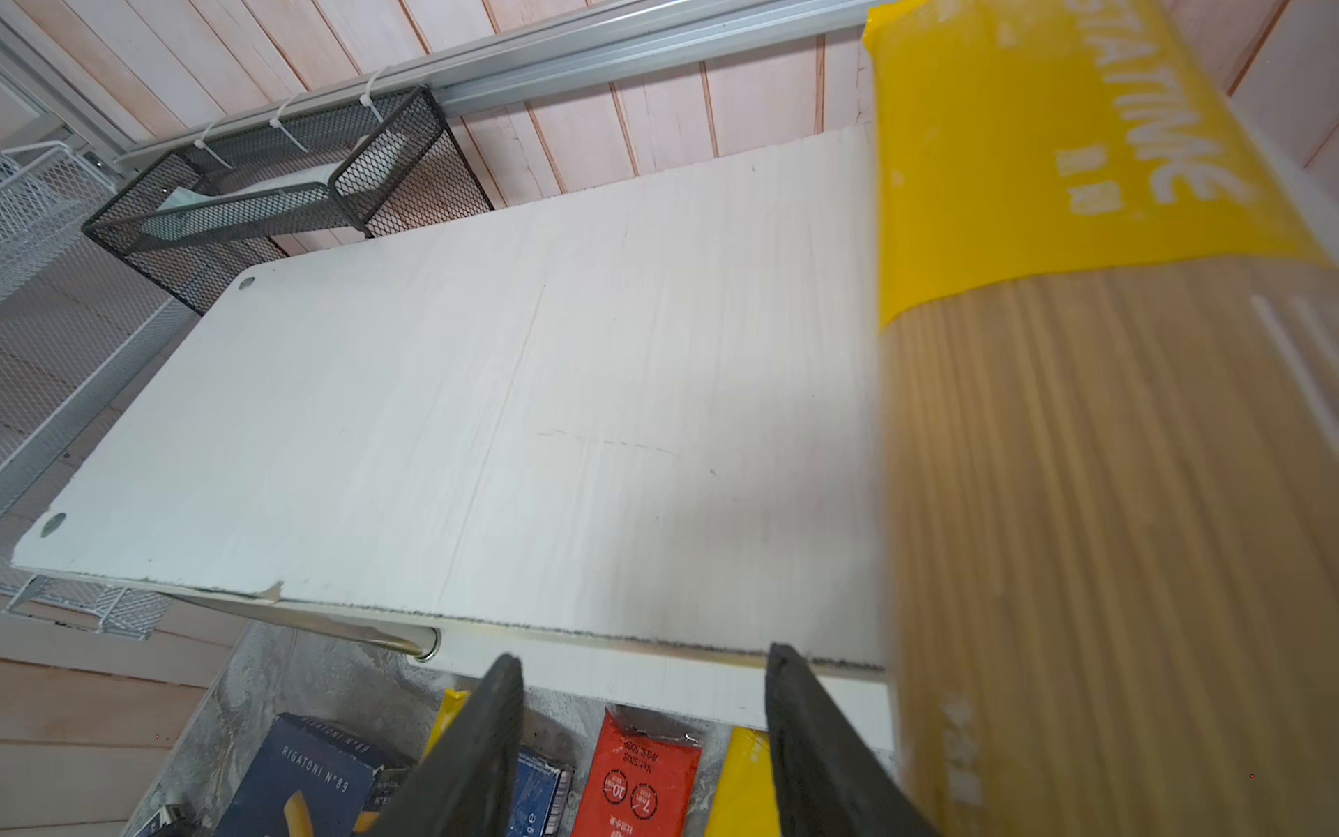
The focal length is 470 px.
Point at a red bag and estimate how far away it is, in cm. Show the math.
Pixel: (639, 782)
Opposite edges: (589, 773), (688, 800)
Apparent span = √((688 − 589)² + (800 − 773)²) = 103 px
Physical span ≈ 8.1 cm
Distance = focal length × physical span ÷ apparent span = 470 × 8.1 ÷ 103 = 37.0 cm
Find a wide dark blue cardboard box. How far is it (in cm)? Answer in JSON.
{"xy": [318, 782], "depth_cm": 40.7}
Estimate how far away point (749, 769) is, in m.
0.358
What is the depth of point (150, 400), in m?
0.268
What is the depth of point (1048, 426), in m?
0.089
